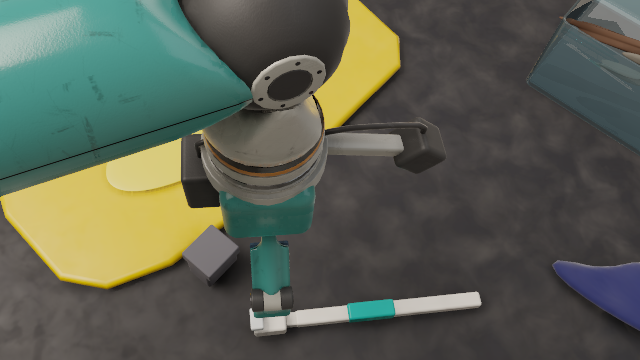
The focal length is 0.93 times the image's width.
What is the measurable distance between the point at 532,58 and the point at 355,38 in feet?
0.807

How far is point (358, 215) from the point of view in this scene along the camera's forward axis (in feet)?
2.259

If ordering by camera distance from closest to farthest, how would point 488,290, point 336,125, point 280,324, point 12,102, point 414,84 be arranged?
point 12,102
point 280,324
point 488,290
point 336,125
point 414,84

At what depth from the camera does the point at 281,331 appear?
0.606 metres

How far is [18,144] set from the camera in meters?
0.202

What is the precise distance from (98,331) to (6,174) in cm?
44.2

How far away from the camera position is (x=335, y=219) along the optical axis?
26.93 inches

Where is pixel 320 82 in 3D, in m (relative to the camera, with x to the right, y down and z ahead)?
(0.000, -0.038, 0.235)

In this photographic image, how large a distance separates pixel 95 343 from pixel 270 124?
0.451 metres

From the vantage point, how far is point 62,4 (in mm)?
201

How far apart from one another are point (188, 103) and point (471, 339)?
0.503 m

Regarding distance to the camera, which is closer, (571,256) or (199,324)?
(199,324)

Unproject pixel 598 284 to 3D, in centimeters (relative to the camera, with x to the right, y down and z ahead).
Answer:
(30.2, 11.3, 64.7)

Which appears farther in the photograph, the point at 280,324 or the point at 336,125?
the point at 336,125

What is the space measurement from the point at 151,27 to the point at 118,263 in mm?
472

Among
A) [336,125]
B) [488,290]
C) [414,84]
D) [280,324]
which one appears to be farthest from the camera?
[414,84]

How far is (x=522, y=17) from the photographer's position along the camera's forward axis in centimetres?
85.3

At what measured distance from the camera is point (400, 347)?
0.621 meters

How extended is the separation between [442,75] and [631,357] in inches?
15.78

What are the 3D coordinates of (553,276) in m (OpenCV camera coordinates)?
(0.262, 0.108, 0.670)

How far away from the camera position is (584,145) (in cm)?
75.7

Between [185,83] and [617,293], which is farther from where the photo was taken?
[617,293]

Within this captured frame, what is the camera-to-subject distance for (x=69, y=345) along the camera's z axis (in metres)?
0.599
